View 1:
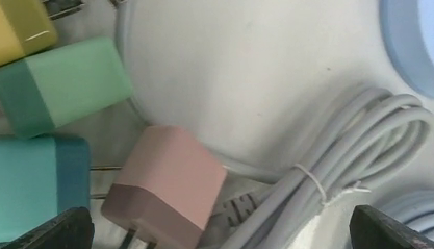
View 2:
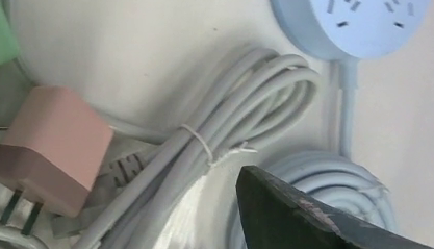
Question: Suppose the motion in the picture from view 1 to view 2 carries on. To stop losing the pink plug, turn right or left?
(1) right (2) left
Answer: 2

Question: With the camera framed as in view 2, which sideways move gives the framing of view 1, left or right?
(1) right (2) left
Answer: 2

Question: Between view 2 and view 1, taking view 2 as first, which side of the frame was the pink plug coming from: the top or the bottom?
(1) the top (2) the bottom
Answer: 1

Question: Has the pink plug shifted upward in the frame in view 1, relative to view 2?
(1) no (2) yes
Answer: 1

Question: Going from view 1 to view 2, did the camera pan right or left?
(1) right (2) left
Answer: 1

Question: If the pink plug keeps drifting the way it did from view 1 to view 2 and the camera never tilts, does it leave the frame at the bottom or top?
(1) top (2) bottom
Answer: 1

